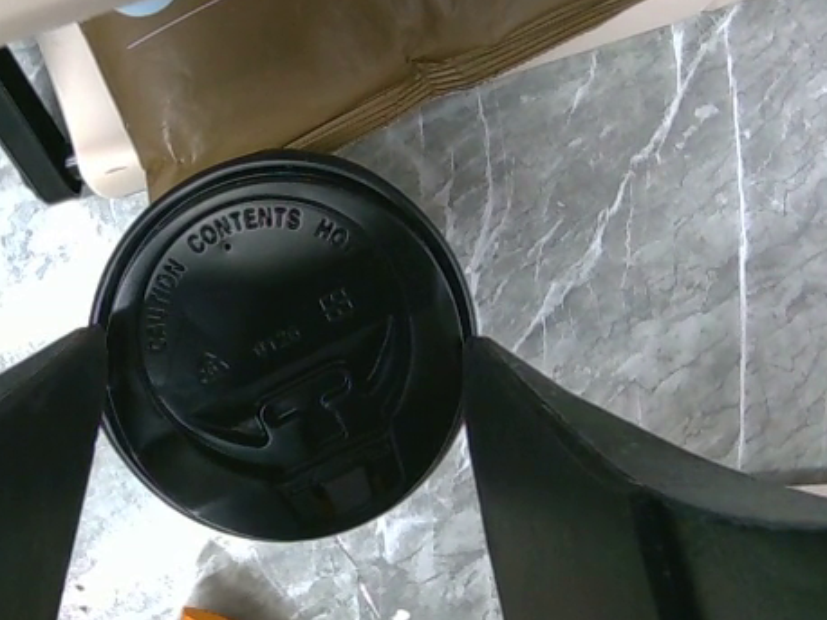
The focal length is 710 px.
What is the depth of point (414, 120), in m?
0.27
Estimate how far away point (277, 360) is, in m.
0.15
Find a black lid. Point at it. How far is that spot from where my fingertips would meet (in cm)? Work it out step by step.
Where the fingertips would meet: at (287, 347), depth ≈ 14.9 cm
Black lid: at (284, 308), depth ≈ 15.2 cm
Ahead = object depth - fingertip depth = 15.2 - 14.9 = 0.3 cm
Right of the fingertips ≈ -0.1 cm
Down from the fingertips ≈ -0.8 cm
Distance = √(ahead² + right² + down²) = √(0.3² + (-0.1)² + (-0.8)²) = 0.9 cm
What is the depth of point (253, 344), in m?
0.15
